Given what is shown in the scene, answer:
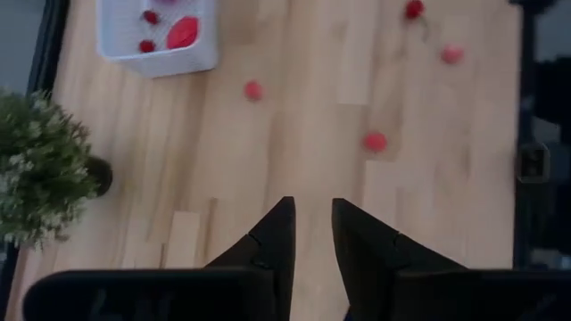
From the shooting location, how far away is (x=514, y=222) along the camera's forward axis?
0.379m

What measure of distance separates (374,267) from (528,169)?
0.406 m

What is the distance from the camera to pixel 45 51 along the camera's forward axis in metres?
0.479

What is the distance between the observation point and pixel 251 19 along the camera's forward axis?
1.503 ft

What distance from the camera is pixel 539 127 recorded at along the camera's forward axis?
15.35 inches

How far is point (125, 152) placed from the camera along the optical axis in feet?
1.497

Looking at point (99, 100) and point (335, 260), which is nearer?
point (335, 260)

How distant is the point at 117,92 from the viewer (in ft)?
1.545

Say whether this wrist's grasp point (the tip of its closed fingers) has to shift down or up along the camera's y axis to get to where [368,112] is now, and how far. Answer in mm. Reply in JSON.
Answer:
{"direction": "up", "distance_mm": 92}

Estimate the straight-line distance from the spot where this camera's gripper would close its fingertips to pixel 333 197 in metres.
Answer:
0.308

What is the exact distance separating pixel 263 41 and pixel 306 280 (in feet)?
1.192

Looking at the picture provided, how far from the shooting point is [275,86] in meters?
0.440

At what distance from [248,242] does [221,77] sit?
42.2 cm

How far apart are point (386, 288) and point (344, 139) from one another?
1.199 feet

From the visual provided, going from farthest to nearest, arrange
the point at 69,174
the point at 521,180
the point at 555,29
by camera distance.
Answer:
the point at 555,29 > the point at 521,180 > the point at 69,174

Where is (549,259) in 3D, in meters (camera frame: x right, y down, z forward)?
(0.338, 0.125, 0.370)

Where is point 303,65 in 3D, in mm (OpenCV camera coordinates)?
(24, -149, 439)

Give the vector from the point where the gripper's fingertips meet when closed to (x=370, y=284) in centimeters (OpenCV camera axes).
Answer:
(1.1, 1.1, -3.8)

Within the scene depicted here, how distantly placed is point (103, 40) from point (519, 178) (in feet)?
1.921

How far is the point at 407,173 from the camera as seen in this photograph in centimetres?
40.3

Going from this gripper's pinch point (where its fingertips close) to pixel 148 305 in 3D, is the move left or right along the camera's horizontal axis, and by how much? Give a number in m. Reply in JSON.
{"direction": "left", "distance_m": 0.028}

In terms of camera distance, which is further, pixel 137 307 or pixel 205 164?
pixel 205 164

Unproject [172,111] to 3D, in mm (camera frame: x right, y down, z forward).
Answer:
(-182, -81, 455)

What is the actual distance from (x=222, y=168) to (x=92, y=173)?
0.603 ft

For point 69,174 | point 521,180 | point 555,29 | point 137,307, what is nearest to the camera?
point 137,307

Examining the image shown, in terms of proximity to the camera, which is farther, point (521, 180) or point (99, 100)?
point (99, 100)

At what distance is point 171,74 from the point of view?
43.7cm
